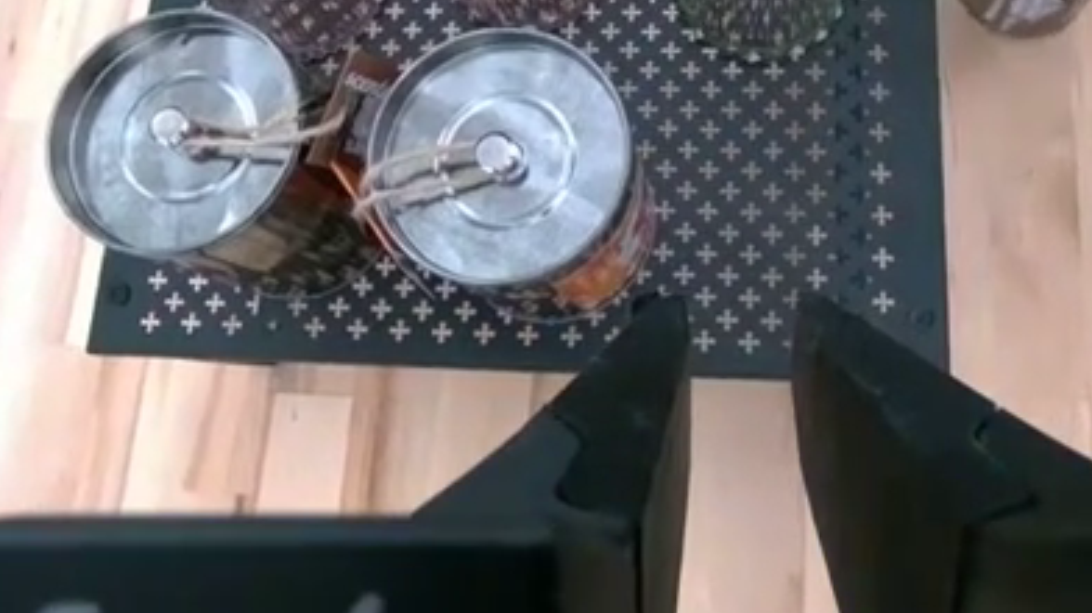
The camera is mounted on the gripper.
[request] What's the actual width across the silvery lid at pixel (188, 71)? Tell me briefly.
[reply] 7.5 cm wide.
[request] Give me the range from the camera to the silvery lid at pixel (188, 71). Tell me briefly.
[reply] About 27.2 cm from the camera.
